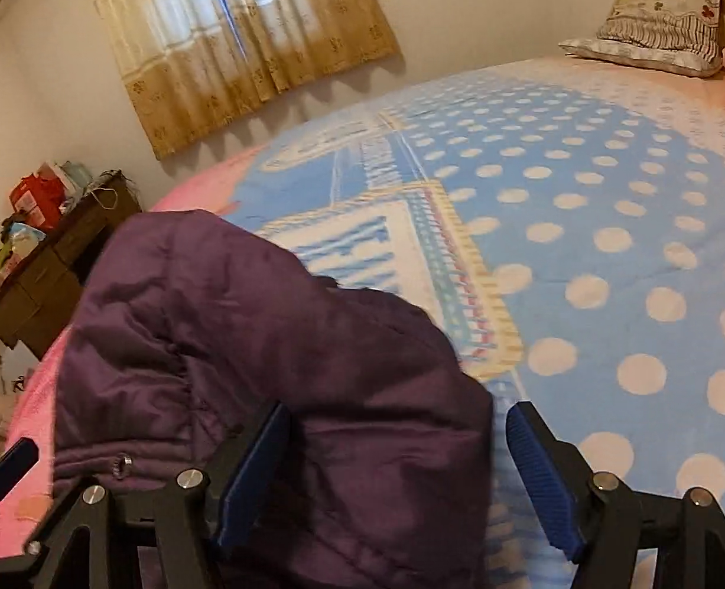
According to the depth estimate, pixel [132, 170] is 179.7 cm from the camera.
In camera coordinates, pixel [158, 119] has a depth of 159.4 cm.
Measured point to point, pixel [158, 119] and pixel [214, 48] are 48.5 cm apart.
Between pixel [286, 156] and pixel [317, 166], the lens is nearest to pixel [317, 166].
